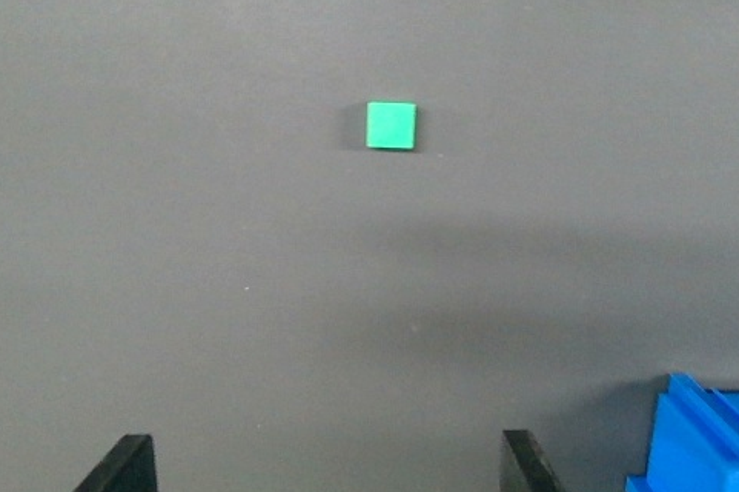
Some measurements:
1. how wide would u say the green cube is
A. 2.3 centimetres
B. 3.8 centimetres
B. 3.8 centimetres
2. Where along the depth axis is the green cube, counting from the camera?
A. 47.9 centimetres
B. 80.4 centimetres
A. 47.9 centimetres
